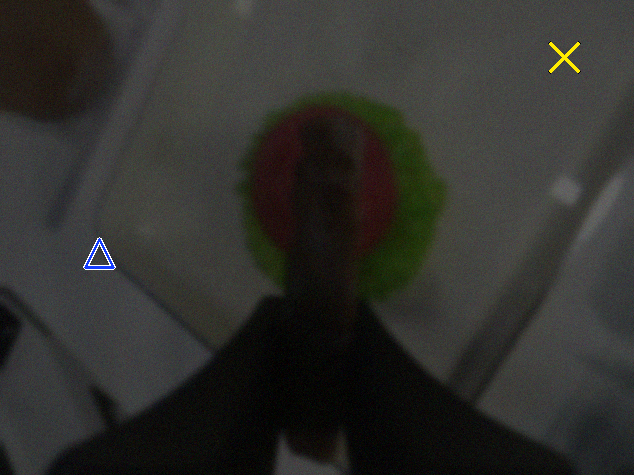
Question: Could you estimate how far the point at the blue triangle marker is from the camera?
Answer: Approximately 13.9 inches.

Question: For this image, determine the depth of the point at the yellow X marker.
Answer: Approximately 9.3 inches.

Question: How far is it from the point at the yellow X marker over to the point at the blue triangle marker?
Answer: Approximately 12.6 inches.

